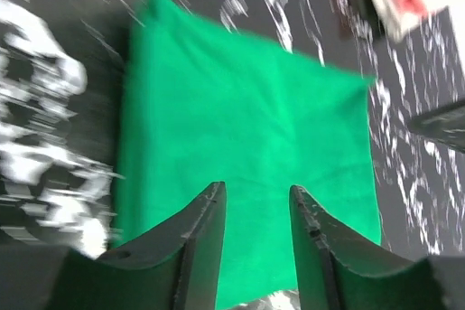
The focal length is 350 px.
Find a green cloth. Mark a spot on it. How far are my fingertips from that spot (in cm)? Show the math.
Where the fingertips would meet: at (257, 195), depth: about 14.9 cm
Green cloth: at (227, 108), depth: about 24.1 cm
Ahead = object depth - fingertip depth = 24.1 - 14.9 = 9.2 cm
Right of the fingertips: about -2.2 cm
Down from the fingertips: about -4.8 cm
Distance = sqrt(ahead^2 + right^2 + down^2) = sqrt(9.2^2 + (-2.2)^2 + (-4.8)^2) = 10.6 cm
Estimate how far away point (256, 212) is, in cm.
25.7
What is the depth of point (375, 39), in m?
0.41
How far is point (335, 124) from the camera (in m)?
0.32
